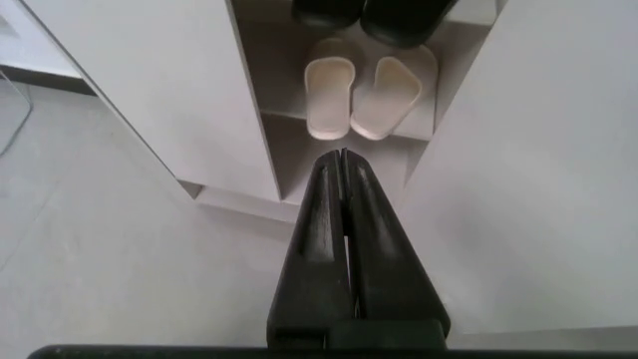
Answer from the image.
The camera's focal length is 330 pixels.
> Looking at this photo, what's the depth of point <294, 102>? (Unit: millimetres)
About 619 mm
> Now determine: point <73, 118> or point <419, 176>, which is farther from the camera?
Point <73, 118>
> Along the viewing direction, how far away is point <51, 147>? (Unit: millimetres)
About 1054 mm
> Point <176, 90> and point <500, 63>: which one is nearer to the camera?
Point <500, 63>
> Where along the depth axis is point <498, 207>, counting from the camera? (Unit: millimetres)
About 398 mm
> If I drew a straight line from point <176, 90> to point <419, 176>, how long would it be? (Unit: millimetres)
About 412 mm
